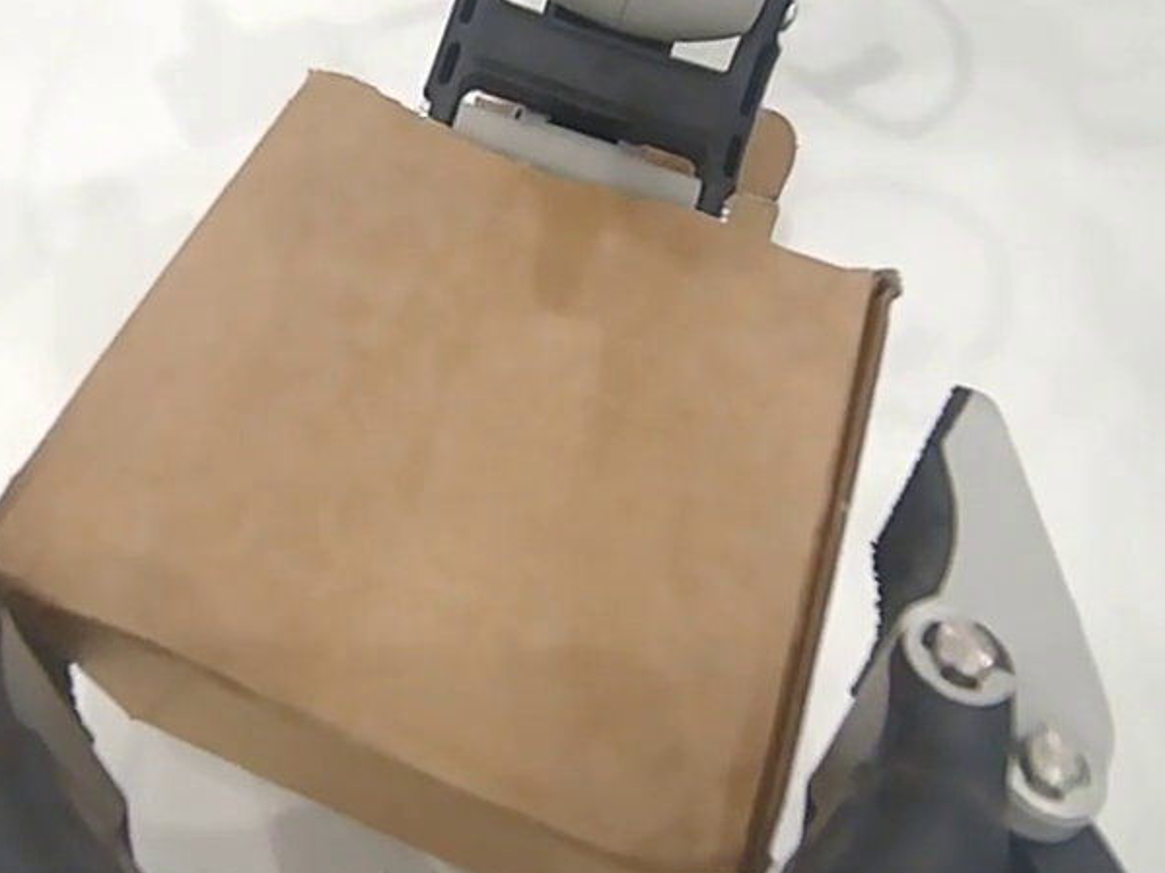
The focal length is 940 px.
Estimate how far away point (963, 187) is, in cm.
23.8
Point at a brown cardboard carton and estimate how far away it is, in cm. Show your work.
Location: (444, 496)
Edges: (105, 352), (816, 627)
Size in pixels = sqrt((816 - 105)**2 + (627 - 352)**2) = 762 px
Real size ~ 8.6 cm
Distance from the camera = focal length * real size / size in pixels = 940 * 8.6 / 762 = 10.6 cm
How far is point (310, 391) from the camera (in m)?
0.11
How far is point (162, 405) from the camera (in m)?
0.10
